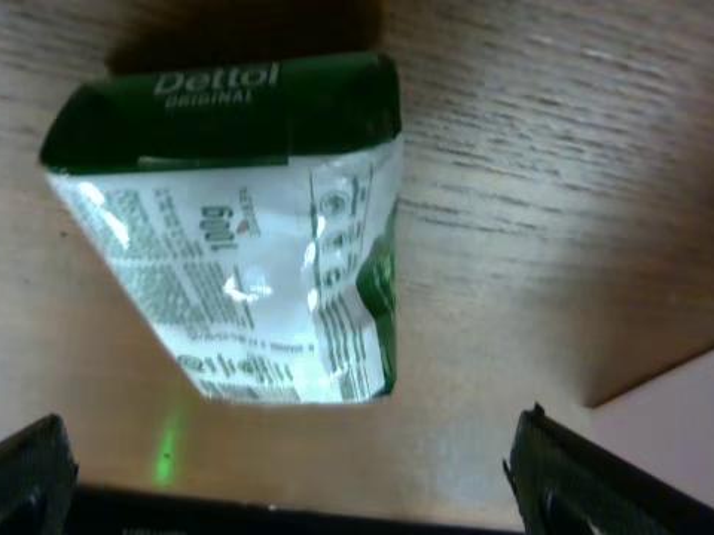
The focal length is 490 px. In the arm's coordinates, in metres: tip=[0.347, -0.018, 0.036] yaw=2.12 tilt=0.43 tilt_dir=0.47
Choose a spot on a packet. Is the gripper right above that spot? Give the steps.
Packet: at (223, 168)
Where the gripper would land: (293, 360)
Gap right in the image ≈ -0.010 m
Gap up in the image ≈ 0.053 m
Image right, in the arm's axes = (cos(yaw), sin(yaw)) = (cos(2.12), sin(2.12)) = (-0.522, 0.853)
Image up, in the arm's axes = (-sin(yaw), cos(yaw)) = (-0.853, -0.522)
Move = gap right × image right + gap up × image up = -0.010 × (-0.522, 0.853) + 0.053 × (-0.853, -0.522) = (-0.040, -0.036) m
New position = tip + move = (0.347, -0.018) + (-0.040, -0.036) = (0.307, -0.054) m
Length of the move = √((-0.040)² + (-0.036)²) = 0.054 m
Lined up (within 0.02 m)? 0.054 ≥ 0.02, so no
